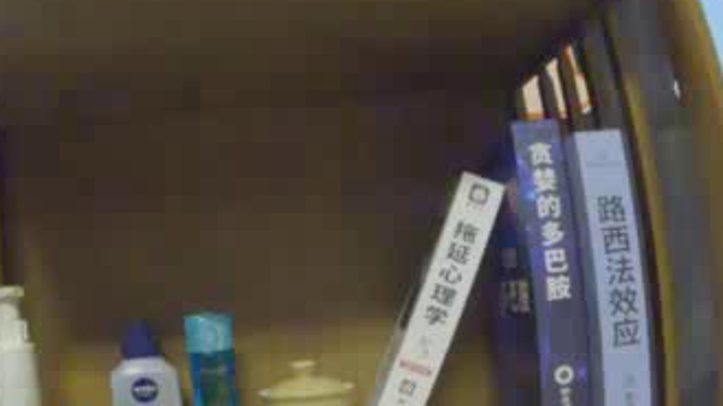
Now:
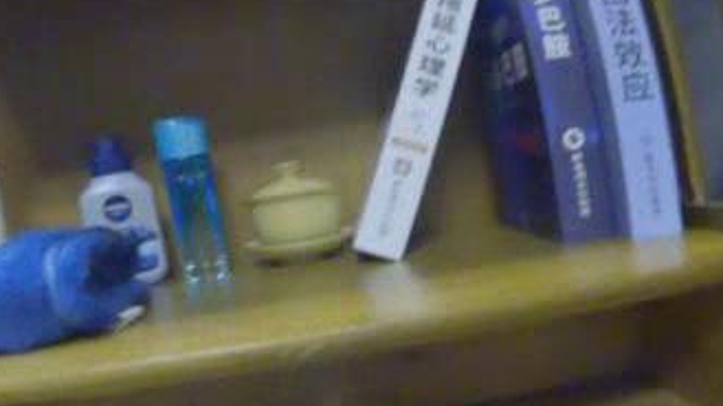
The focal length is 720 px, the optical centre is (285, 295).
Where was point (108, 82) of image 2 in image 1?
[143, 252]
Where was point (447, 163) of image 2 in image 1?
[450, 374]
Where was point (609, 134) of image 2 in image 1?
[596, 374]
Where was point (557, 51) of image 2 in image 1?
[557, 292]
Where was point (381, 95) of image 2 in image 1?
[396, 305]
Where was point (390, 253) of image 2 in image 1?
out of view
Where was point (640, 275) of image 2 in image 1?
out of view
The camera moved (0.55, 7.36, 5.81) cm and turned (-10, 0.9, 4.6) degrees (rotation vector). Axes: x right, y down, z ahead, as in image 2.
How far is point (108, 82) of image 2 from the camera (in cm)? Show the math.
Match in image 1: (143, 252)
Lens distortion: too large to triangulate
Depth by eye ≈ 62.0 cm
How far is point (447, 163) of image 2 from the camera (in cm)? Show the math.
Match in image 1: (450, 374)
Lens distortion: too large to triangulate
Depth by eye ≈ 61.9 cm
